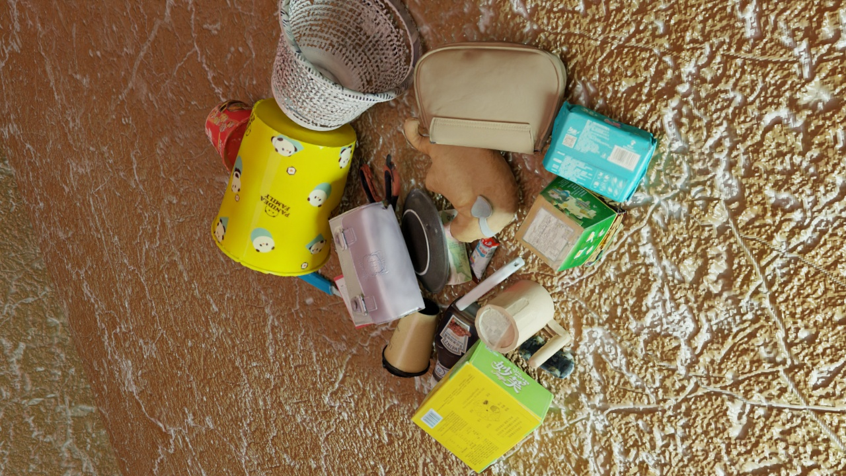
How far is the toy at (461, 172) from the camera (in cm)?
93.1
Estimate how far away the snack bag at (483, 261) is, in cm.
98.7
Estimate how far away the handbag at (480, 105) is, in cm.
84.4
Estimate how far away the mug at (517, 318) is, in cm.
92.8
